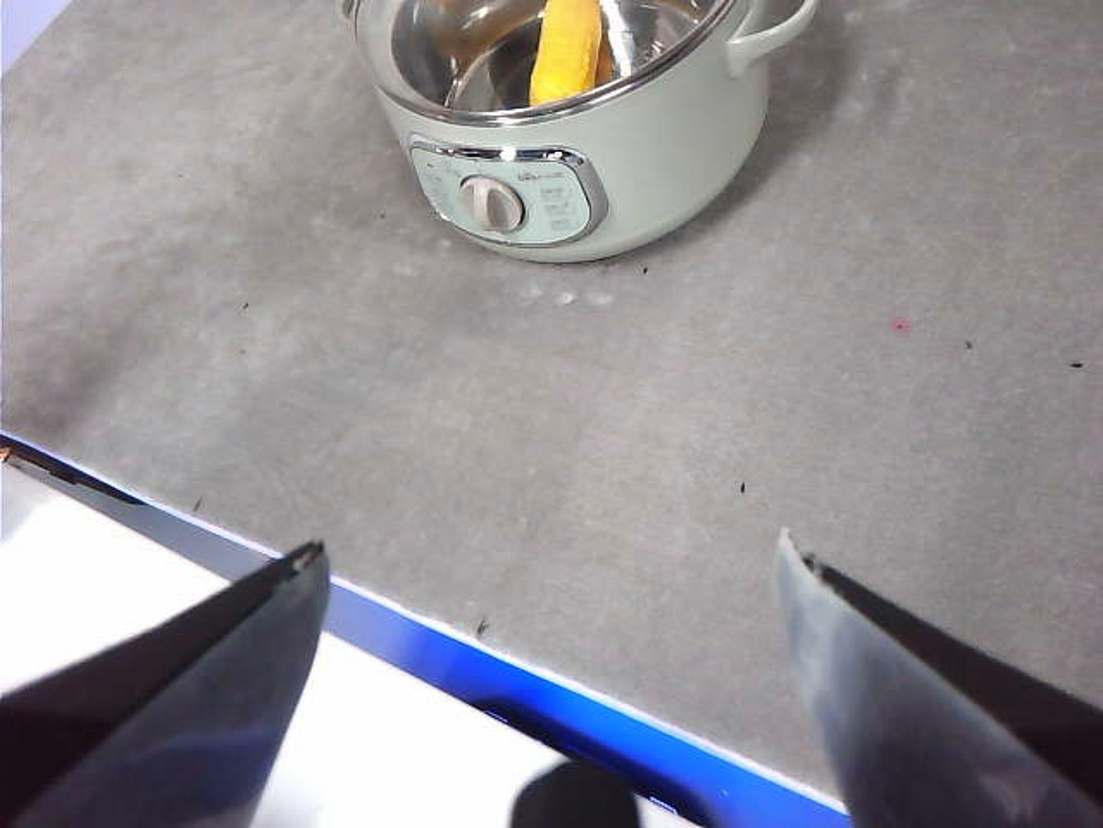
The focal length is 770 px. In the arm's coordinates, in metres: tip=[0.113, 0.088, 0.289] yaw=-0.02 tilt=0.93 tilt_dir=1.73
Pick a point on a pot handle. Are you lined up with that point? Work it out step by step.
Pot handle: pixel (752, 47)
Where the gripper would land if it went straight down: (692, 763)
Error right in the image ≈ 0.066 m
Error up in the image ≈ 0.332 m
Image right, in the arm's axes = (cos(yaw), sin(yaw)) = (cos(-0.02), sin(-0.02)) = (1.000, -0.020)
Image up, in the arm's axes = (-sin(yaw), cos(yaw)) = (0.020, 1.000)
Move = error right × image right + error up × image up = 0.066 × (1.000, -0.020) + 0.332 × (0.020, 1.000) = (0.073, 0.331) m
New position = tip + move = (0.113, 0.088) + (0.073, 0.331) = (0.186, 0.419) m
Distance to move = √(0.073² + 0.331²) = 0.339 m
Lined up (within 0.02 m)? 0.339 ≥ 0.02, so no
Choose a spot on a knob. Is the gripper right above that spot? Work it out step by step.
Knob: pixel (492, 202)
Where the gripper would land if it went straight down: (692, 763)
Error right in the image ≈ -0.086 m
Error up in the image ≈ 0.286 m
Image right, in the arm's axes = (cos(yaw), sin(yaw)) = (cos(-0.02), sin(-0.02)) = (1.000, -0.020)
Image up, in the arm's axes = (-sin(yaw), cos(yaw)) = (0.020, 1.000)
Move = error right × image right + error up × image up = -0.086 × (1.000, -0.020) + 0.286 × (0.020, 1.000) = (-0.080, 0.288) m
New position = tip + move = (0.113, 0.088) + (-0.080, 0.288) = (0.033, 0.376) m
Distance to move = √((-0.080)² + 0.288²) = 0.299 m
Lined up (within 0.02 m)? 0.299 ≥ 0.02, so no
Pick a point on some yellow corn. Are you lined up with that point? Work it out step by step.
Yellow corn: pixel (564, 68)
Where the gripper would land if it went straight down: (692, 763)
Error right in the image ≈ -0.045 m
Error up in the image ≈ 0.403 m
Image right, in the arm's axes = (cos(yaw), sin(yaw)) = (cos(-0.02), sin(-0.02)) = (1.000, -0.020)
Image up, in the arm's axes = (-sin(yaw), cos(yaw)) = (0.020, 1.000)
Move = error right × image right + error up × image up = -0.045 × (1.000, -0.020) + 0.403 × (0.020, 1.000) = (-0.037, 0.404) m
New position = tip + move = (0.113, 0.088) + (-0.037, 0.404) = (0.076, 0.492) m
Distance to move = √((-0.037)² + 0.404²) = 0.406 m
Lined up (within 0.02 m)? 0.406 ≥ 0.02, so no
